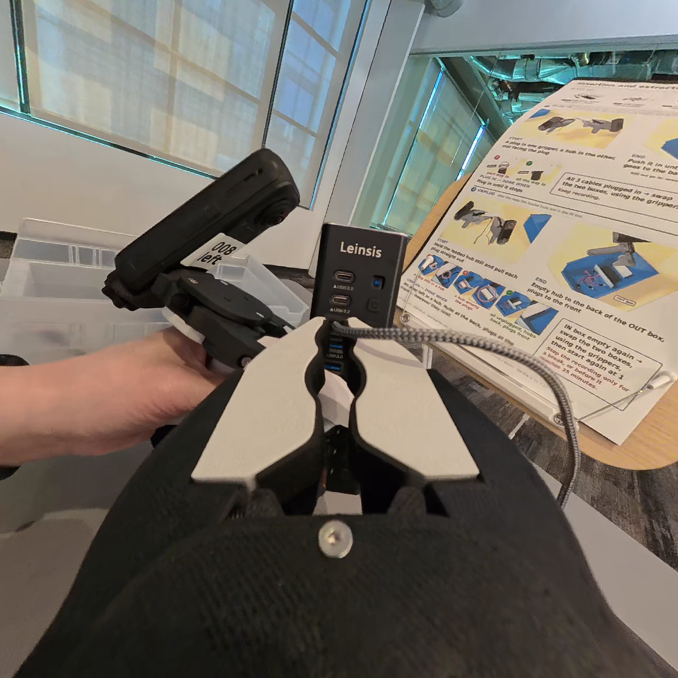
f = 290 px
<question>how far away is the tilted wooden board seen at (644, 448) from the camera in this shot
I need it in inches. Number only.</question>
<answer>9.8</answer>
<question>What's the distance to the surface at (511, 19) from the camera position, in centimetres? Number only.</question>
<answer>217.4</answer>
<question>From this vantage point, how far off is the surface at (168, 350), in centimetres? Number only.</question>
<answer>16.2</answer>
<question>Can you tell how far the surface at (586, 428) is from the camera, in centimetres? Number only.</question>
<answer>26.9</answer>
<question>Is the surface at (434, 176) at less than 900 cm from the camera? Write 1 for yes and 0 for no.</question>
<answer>1</answer>
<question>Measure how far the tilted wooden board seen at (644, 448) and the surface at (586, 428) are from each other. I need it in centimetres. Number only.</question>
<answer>4.0</answer>
